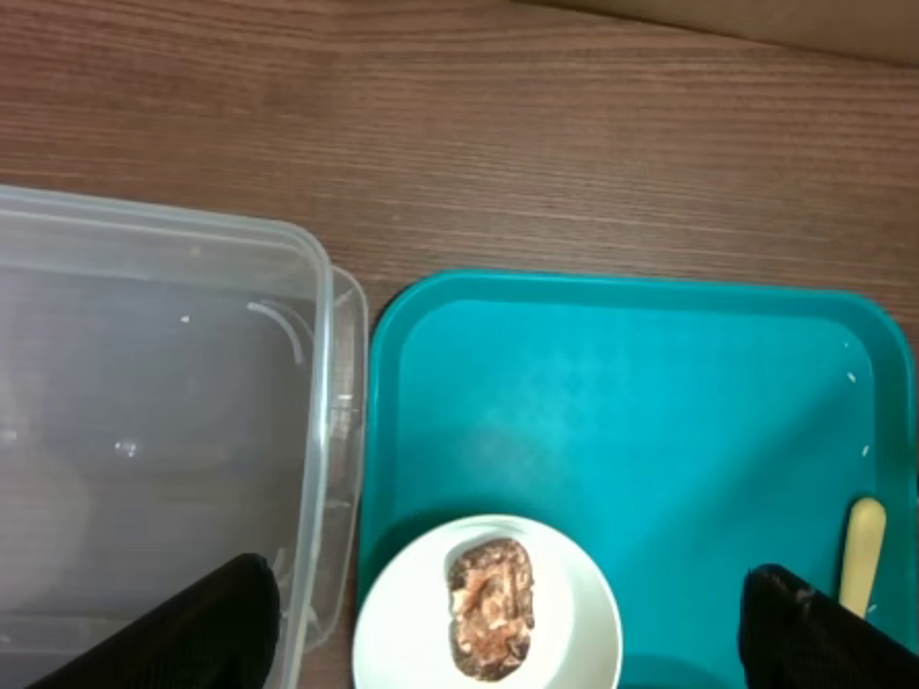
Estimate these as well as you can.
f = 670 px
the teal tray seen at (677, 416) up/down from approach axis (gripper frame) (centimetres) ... 11.9 down
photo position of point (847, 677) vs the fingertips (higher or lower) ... lower
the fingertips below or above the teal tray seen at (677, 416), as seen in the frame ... below
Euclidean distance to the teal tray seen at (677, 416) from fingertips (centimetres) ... 28.4
